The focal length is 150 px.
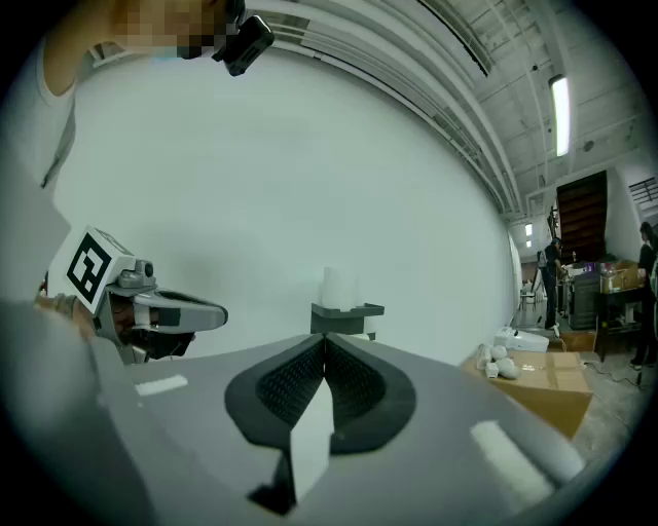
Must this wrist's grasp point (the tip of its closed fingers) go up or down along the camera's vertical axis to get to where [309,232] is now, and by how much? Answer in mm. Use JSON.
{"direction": "up", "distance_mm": 127}

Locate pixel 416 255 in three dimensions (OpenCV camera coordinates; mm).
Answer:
(338, -20, 553)

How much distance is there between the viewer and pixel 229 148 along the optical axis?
1.112ft

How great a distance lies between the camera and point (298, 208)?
0.405 meters

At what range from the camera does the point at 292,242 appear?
386 millimetres

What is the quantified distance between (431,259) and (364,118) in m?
0.734

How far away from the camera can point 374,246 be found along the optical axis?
482mm

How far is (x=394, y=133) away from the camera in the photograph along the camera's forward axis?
2.171 feet

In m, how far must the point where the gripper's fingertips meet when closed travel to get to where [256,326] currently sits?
0.286

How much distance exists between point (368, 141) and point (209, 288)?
2.539 feet

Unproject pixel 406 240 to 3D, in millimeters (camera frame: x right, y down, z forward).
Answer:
(289, -73, 543)

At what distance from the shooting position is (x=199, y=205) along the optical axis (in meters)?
0.303

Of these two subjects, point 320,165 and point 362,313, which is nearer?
point 362,313

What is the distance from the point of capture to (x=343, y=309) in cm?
31.7

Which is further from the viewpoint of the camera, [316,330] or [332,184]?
[332,184]

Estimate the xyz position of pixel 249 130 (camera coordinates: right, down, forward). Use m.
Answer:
(-0.244, -0.397, 0.362)

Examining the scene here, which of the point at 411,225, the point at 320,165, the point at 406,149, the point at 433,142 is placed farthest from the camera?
the point at 433,142

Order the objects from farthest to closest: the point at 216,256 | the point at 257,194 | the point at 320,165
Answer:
the point at 320,165
the point at 257,194
the point at 216,256

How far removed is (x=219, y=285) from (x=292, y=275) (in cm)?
17.1

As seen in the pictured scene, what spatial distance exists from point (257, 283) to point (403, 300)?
0.458 m

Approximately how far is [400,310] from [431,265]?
257 mm

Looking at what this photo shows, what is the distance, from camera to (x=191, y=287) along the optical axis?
0.279 meters

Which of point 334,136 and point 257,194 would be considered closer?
point 257,194

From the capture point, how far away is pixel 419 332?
1.681 ft

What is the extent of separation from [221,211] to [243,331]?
0.288 m

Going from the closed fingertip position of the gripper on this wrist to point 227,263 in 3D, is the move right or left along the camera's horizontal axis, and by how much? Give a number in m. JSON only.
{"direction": "left", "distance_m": 0.224}

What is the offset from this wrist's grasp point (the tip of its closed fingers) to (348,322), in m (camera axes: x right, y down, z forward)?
(0.058, 0.114, 0.297)
